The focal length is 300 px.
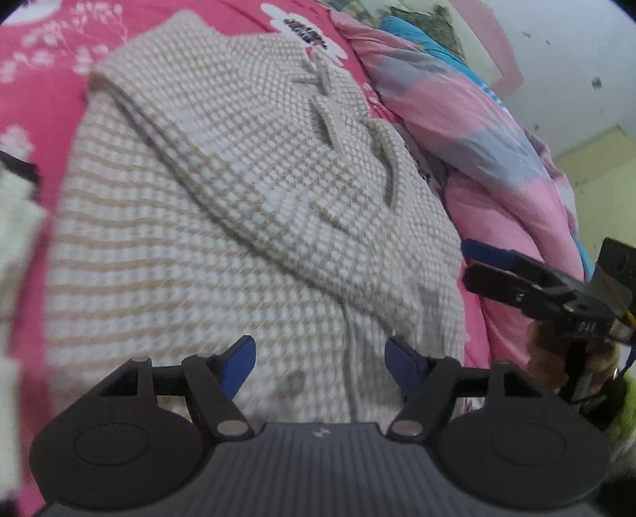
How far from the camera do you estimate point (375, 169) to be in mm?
365

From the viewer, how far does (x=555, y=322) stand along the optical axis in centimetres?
13.8

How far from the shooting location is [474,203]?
55.8 cm

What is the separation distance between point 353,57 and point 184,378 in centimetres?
79.4

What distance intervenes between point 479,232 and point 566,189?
0.384m

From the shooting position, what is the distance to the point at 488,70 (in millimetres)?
1093

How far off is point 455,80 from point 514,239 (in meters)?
0.368

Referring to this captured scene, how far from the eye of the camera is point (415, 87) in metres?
0.548

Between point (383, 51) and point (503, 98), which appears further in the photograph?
point (503, 98)

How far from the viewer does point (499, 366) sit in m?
0.082

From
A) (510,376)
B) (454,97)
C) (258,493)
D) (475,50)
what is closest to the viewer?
(258,493)

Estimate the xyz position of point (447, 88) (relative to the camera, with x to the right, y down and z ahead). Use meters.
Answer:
(0.276, -0.397, 0.511)

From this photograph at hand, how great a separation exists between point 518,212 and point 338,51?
54.1 cm

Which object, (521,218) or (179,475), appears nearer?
(179,475)

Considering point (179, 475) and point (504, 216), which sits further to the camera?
point (504, 216)

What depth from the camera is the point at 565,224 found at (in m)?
0.499

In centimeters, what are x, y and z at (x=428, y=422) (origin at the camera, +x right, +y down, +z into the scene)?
(2.6, 3.7, 6.2)

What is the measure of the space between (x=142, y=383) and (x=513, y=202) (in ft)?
2.179

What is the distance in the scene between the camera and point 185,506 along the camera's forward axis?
0.114 feet

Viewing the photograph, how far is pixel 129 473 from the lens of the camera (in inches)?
1.54

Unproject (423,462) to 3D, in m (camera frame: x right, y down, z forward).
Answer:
(0.021, 0.039, 0.048)

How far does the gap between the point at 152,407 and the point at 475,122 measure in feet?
2.158

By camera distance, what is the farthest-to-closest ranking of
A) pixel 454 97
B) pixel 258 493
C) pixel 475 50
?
pixel 475 50 > pixel 454 97 > pixel 258 493
